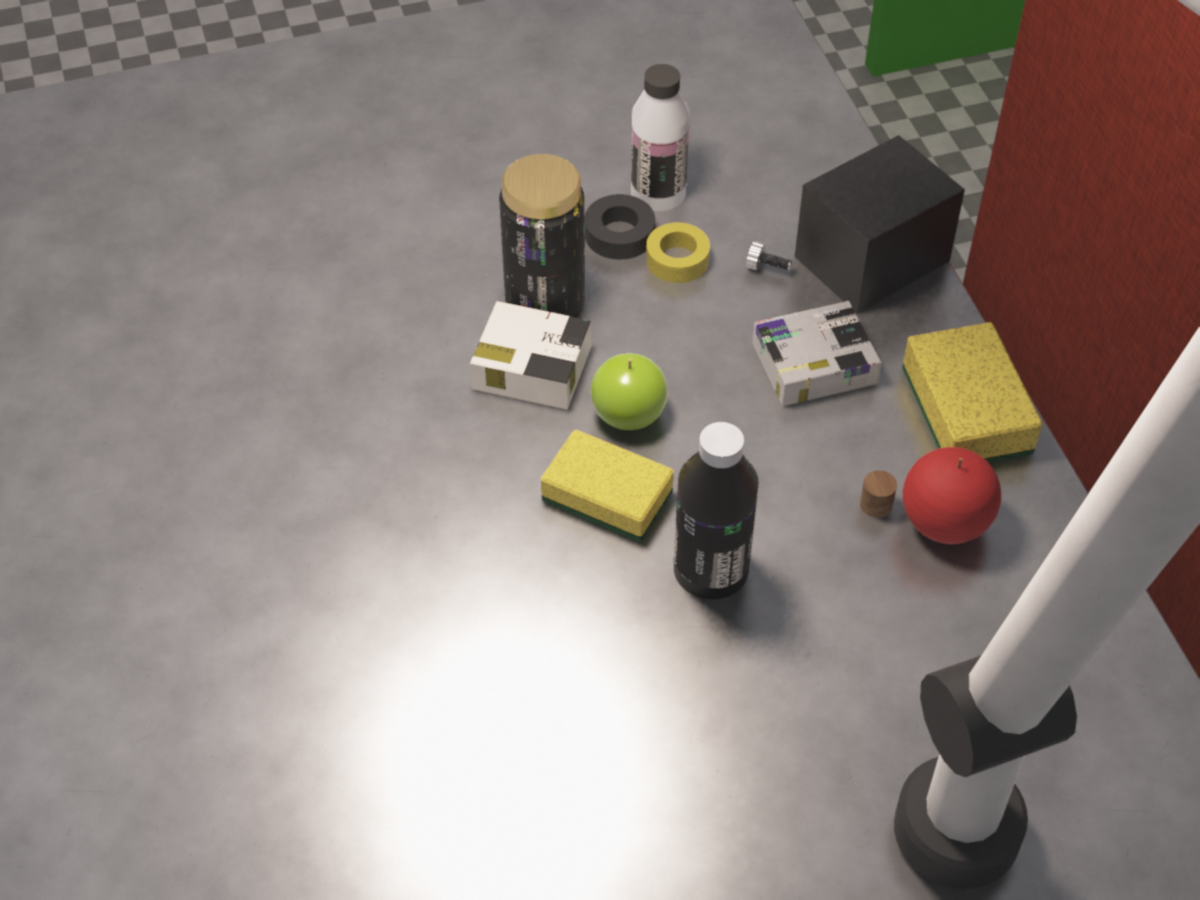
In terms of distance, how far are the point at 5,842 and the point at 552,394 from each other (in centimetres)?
52.8

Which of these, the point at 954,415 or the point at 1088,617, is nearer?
the point at 1088,617

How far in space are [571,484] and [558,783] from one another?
240 mm

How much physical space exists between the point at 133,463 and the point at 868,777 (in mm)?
617

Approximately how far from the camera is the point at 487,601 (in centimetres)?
136.0

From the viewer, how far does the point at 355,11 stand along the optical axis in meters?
3.29

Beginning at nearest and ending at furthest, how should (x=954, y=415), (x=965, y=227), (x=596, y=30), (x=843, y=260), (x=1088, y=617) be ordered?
(x=1088, y=617), (x=954, y=415), (x=843, y=260), (x=596, y=30), (x=965, y=227)

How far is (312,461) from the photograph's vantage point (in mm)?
1443

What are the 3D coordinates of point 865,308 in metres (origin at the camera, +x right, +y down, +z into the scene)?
(0.223, -0.119, 1.544)

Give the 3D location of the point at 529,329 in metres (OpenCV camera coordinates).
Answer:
(-0.057, -0.097, 1.486)

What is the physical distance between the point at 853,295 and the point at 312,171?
0.50 meters

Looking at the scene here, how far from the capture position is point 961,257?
2908 millimetres

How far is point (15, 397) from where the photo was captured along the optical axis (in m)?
1.48

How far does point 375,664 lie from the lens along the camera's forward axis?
132.6 centimetres

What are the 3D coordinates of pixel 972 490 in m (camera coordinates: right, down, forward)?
(0.273, 0.030, 1.346)

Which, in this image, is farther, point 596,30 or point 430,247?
point 596,30

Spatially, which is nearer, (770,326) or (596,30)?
(770,326)

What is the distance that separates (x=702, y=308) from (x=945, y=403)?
231mm

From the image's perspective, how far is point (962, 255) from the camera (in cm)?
291.1

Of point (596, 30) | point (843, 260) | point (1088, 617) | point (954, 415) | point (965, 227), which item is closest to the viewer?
point (1088, 617)

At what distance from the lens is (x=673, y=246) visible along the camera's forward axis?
159.0 cm

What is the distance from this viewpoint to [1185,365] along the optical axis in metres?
0.77

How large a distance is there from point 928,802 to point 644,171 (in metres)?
0.63
